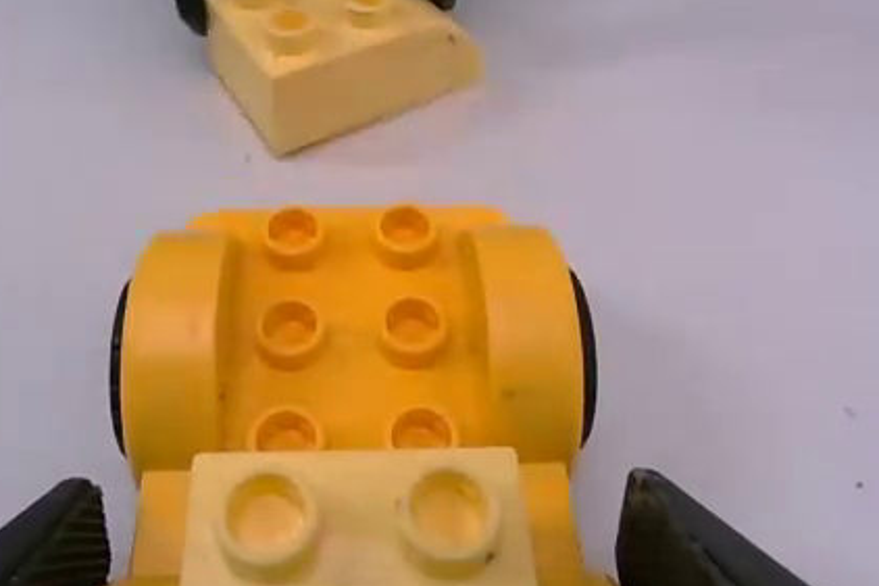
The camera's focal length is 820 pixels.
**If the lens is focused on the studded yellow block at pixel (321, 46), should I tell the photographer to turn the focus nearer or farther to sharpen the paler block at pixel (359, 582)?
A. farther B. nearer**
B. nearer

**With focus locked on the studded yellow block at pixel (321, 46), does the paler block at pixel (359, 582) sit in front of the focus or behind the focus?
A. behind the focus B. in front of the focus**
B. in front of the focus

